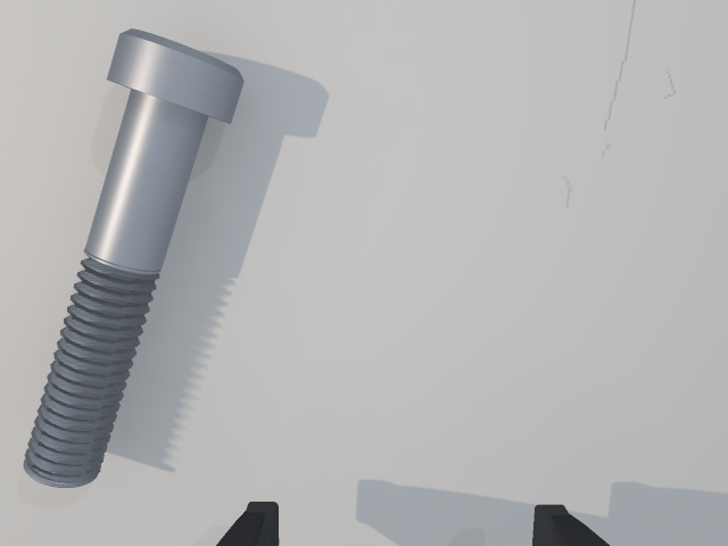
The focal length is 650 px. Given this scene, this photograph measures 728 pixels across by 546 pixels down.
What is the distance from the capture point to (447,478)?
0.155 meters

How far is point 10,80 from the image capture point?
14.1 cm

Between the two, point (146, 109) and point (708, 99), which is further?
point (708, 99)

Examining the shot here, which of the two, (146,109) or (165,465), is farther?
(165,465)

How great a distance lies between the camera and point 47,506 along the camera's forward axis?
156mm

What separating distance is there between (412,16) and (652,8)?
5.2cm

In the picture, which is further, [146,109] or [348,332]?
[348,332]

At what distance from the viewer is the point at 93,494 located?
155 millimetres

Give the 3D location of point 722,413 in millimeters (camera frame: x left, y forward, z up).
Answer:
(-85, 154, -33)

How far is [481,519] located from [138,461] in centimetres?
8.4

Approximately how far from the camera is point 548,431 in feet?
0.505

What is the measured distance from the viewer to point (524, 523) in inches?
6.20

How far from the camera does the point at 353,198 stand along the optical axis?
0.476 feet

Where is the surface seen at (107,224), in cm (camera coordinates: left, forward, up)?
(5.0, 12.6, 0.9)

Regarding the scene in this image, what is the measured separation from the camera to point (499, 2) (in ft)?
0.456

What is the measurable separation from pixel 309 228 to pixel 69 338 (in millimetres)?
55

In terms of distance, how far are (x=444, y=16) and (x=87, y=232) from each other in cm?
9.2
